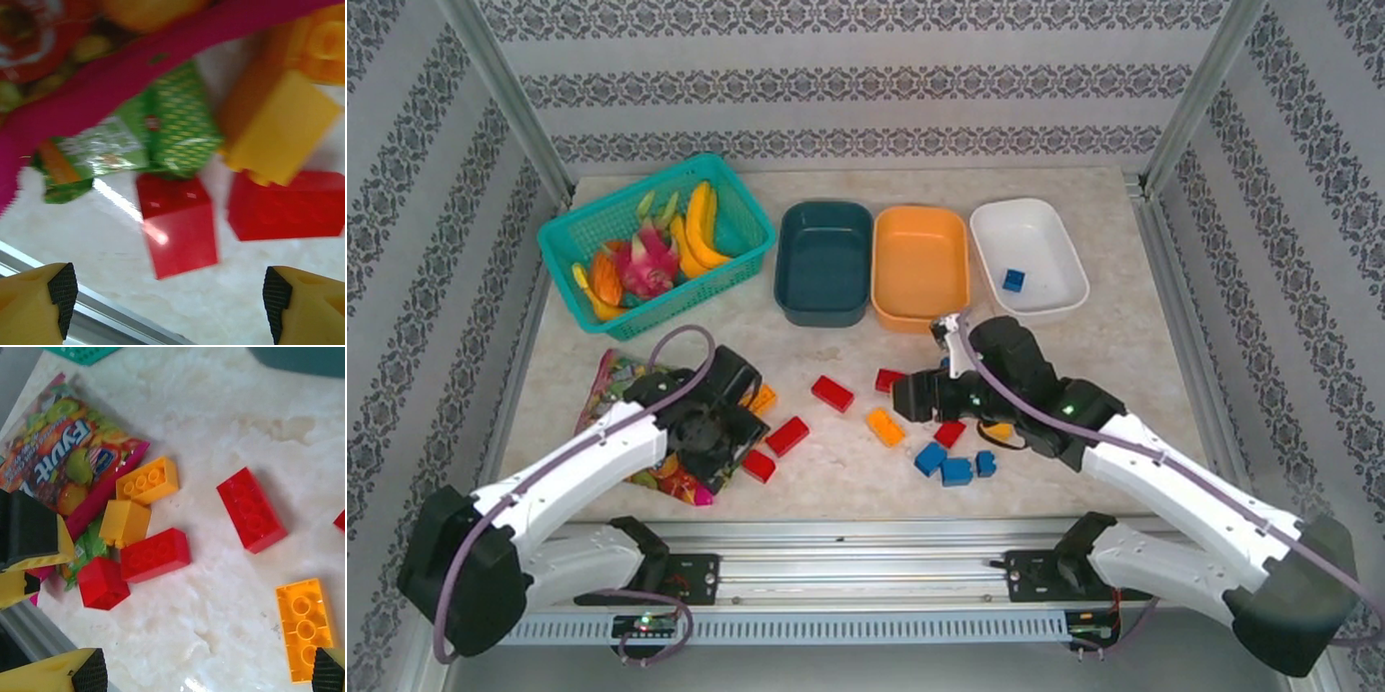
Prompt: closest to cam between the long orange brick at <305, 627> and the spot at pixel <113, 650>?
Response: long orange brick at <305, 627>

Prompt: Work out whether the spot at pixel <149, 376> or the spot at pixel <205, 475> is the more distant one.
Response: spot at pixel <149, 376>

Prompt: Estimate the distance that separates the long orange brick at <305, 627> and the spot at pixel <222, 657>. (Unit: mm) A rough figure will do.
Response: 77

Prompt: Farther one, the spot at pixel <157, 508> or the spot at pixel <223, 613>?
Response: spot at pixel <157, 508>

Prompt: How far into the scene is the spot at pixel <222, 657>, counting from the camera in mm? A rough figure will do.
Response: 271

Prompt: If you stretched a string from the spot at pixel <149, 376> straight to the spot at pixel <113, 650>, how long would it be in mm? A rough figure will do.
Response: 318

